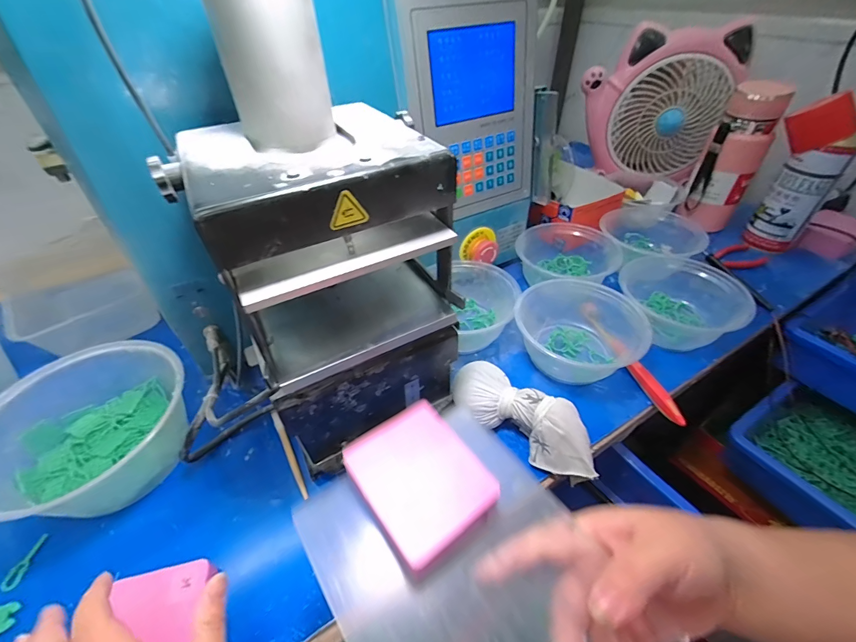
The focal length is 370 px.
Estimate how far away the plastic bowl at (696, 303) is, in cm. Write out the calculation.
Edges: (622, 292), (750, 293)
Actual size ≈ 15.6 cm
Apparent size = √((750 - 622)² + (293 - 292)²) = 128 px
Depth = focal length × actual size / apparent size = 370 × 15.6 / 128 = 45.1 cm
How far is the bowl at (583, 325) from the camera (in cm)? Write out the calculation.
Edges: (518, 328), (651, 328)
Actual size ≈ 15.2 cm
Apparent size = 651 - 518 = 133 px
Depth = focal length × actual size / apparent size = 370 × 15.2 / 133 = 42.3 cm
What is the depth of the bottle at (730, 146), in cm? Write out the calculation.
Edges: (770, 80), (701, 229)
Actual size ≈ 25.4 cm
Apparent size = √((770 - 701)² + (229 - 80)²) = 164 px
Depth = focal length × actual size / apparent size = 370 × 25.4 / 164 = 57.3 cm
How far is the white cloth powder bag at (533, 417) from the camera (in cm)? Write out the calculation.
Edges: (460, 368), (598, 476)
Actual size ≈ 16.9 cm
Apparent size = √((598 - 460)² + (476 - 368)²) = 175 px
Depth = focal length × actual size / apparent size = 370 × 16.9 / 175 = 35.7 cm
